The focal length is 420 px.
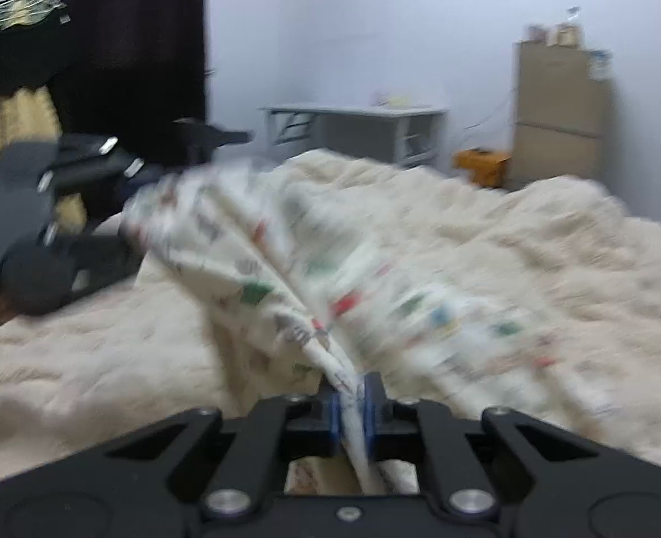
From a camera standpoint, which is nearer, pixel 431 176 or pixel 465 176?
pixel 431 176

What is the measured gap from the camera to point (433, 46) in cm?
207.0

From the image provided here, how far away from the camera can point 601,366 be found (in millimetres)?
358

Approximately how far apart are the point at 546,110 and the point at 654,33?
0.864 m

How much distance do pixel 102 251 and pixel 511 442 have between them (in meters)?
0.242

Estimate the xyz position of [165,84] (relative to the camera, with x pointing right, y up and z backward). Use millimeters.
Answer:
(-937, 1038, -2058)

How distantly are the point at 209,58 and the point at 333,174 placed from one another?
156.9 cm

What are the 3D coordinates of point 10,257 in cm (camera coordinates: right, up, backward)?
(-18.1, 0.8, -18.5)

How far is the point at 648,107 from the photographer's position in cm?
146.3

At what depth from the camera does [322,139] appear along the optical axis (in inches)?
101.69

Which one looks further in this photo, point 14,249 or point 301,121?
point 301,121

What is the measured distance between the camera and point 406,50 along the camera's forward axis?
2.181 metres

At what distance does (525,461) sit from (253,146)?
110.23 inches

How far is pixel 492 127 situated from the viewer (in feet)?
6.599

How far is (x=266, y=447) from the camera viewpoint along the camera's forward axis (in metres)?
0.073

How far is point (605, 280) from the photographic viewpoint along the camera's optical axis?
19.68 inches

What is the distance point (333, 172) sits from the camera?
147.6 cm

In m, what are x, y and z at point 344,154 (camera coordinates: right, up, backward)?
(0.083, 0.694, -2.473)

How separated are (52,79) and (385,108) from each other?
5.449ft

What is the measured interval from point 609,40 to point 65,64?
8.009 feet

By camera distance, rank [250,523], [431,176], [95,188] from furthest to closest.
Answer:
1. [431,176]
2. [95,188]
3. [250,523]

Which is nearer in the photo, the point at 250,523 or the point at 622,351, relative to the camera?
the point at 250,523

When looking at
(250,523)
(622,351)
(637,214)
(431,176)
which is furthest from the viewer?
(637,214)
